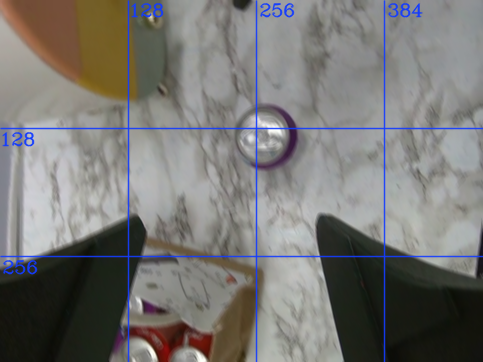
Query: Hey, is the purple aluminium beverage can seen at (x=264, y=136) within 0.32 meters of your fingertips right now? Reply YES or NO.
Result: YES.
